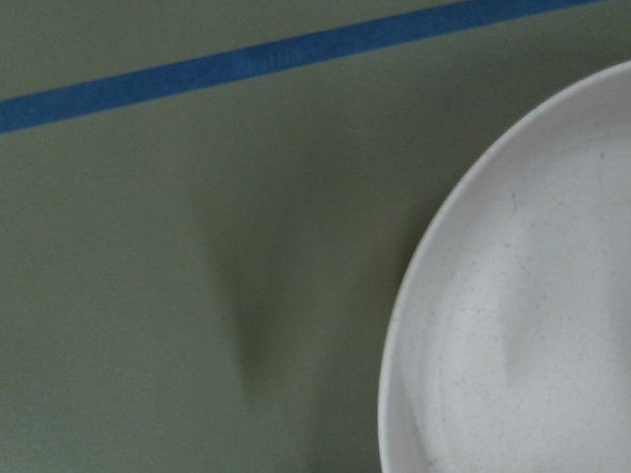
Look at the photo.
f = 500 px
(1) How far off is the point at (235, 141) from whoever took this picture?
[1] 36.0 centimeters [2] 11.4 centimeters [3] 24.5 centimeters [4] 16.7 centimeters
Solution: 4
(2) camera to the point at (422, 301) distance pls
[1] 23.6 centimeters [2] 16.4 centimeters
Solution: 2
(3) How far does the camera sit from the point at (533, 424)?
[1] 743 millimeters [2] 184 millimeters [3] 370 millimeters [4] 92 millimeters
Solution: 2
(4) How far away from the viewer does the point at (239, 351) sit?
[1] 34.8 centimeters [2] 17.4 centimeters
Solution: 2
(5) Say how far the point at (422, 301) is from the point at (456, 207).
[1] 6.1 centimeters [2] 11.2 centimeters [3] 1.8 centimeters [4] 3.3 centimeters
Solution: 4
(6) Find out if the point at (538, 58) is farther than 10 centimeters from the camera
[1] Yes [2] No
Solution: 1
